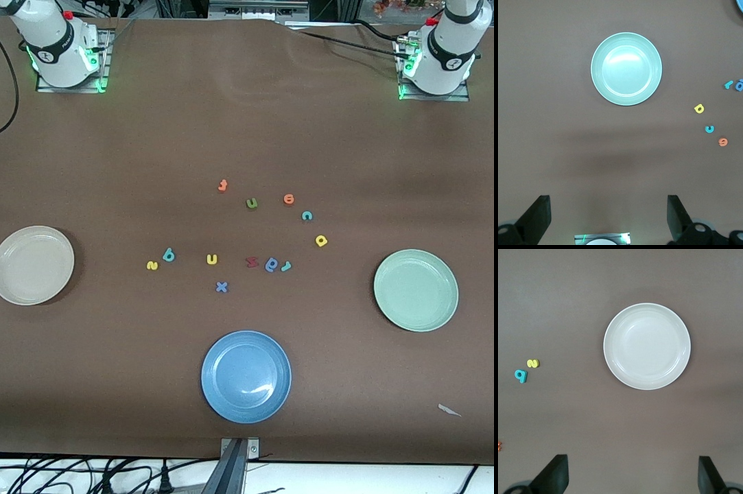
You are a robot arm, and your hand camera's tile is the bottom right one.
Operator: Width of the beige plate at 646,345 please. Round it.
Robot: About 20cm.
